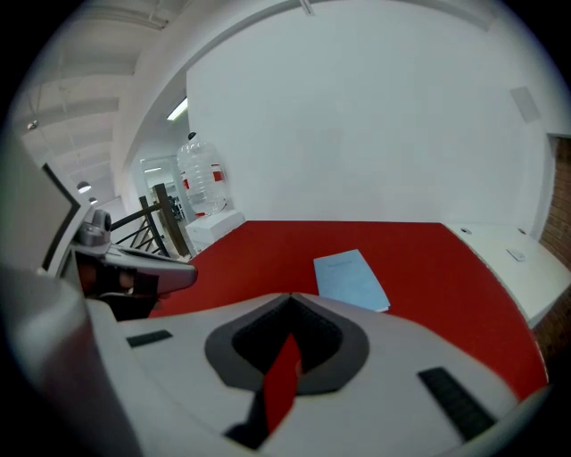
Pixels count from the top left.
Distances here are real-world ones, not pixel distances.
Operator: need distance pixel <271, 146> to pixel <376, 137>
Robot: 51.9 centimeters.
Operator: Say how much deeper pixel <293, 128> sits than pixel <387, 303>.
Robot: 34.8 centimeters.
Operator: Can you tell how much farther the camera is from pixel <176, 193> than from pixel <271, 146>?
Robot: 344.0 centimeters.
Operator: Not the pixel distance, the real one: how far is pixel <387, 303> from pixel <313, 169>?
Robot: 61.9 centimeters.
Operator: Calculate the distance from pixel <293, 128> to pixel <318, 135>.
Robot: 13.1 centimeters.
Operator: Where along the depth axis is pixel <318, 135>, counting from the camera?
Robot: 56.3 centimeters.
Operator: What's the distance from my viewpoint to pixel <376, 137>?
Robot: 47.6 centimeters.
Operator: Give the depth of pixel <313, 169> relative to the camera.
Robot: 64.1 centimeters.
